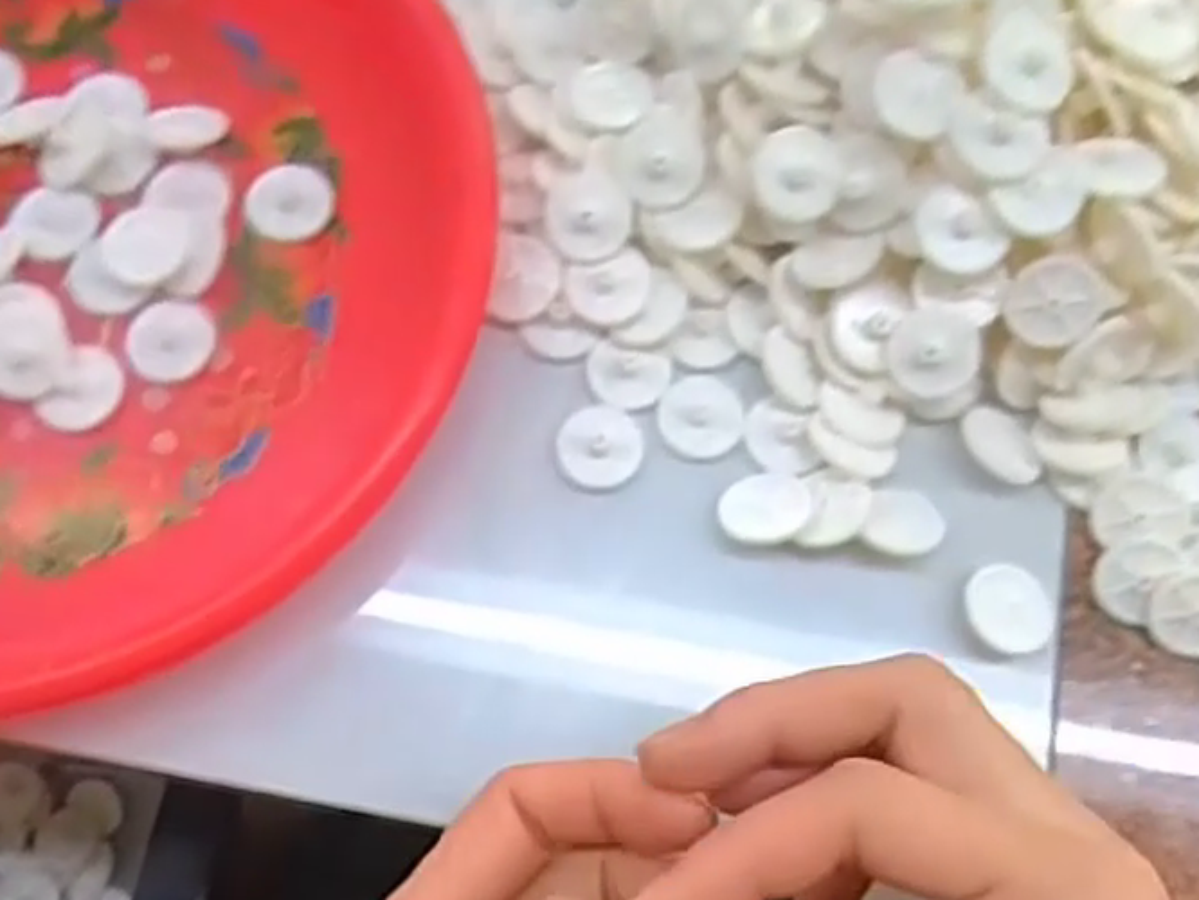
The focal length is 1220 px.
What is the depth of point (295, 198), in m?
0.31
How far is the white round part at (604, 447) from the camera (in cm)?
30.1
